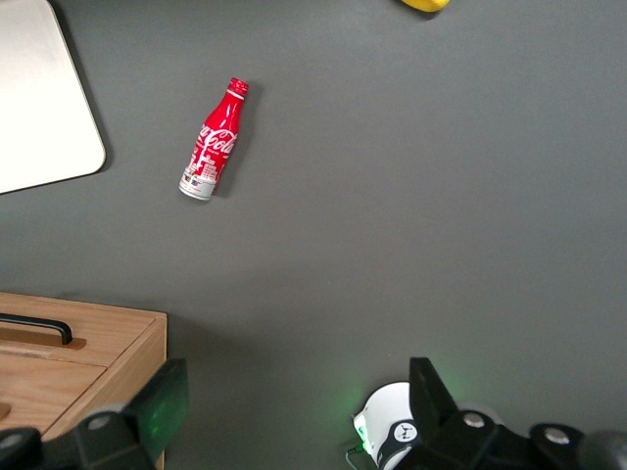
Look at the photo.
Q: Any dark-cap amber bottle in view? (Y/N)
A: N
Q: The coke bottle: more than 40 cm from the lens or not? (Y/N)
If something is missing from the image, reply "N/A".
A: Y
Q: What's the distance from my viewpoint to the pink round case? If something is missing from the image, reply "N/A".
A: N/A
Q: Let me check the distance from point (112, 191) to point (324, 344).
A: Around 45.6 cm
Q: How far into the scene is point (349, 70), counting from the camera?
A: Around 57.6 cm
Q: Point (252, 107) to the wooden drawer cabinet @ (69, 361), how far? If something is missing from the image, reply "N/A".
A: Around 45.7 cm
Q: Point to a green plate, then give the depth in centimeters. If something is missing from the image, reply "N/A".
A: N/A
